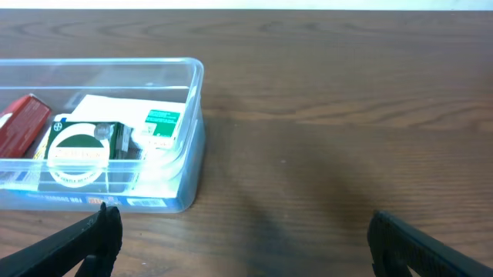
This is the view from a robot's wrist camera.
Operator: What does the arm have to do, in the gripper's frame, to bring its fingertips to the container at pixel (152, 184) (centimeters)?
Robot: left by 8, down by 6, forward by 11
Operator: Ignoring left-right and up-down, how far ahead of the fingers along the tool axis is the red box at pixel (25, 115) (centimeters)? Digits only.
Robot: 18
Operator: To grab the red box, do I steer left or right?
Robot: left
